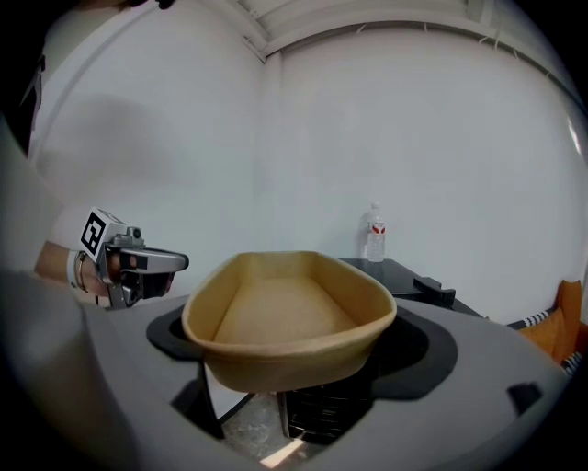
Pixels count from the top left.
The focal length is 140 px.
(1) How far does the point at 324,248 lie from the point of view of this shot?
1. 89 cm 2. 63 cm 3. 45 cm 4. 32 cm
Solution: 2
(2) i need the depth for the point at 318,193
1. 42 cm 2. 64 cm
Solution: 2
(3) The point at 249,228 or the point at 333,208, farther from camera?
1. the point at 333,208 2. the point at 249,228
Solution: 2
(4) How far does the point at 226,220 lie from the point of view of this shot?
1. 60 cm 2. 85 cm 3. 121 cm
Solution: 1
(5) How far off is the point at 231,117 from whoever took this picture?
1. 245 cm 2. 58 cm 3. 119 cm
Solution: 2
